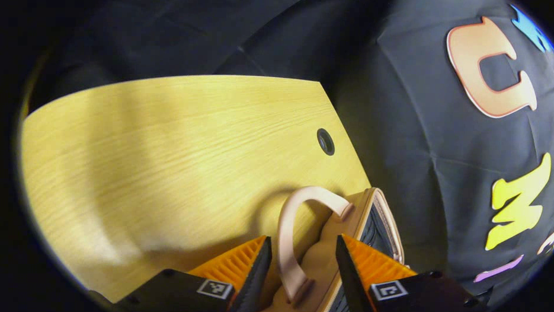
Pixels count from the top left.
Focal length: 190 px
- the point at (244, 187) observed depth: 17 centimeters.
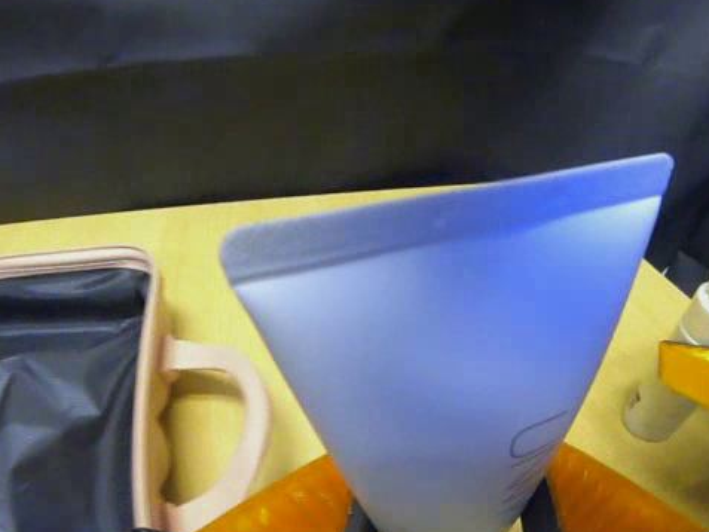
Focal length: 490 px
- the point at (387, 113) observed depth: 49 centimeters.
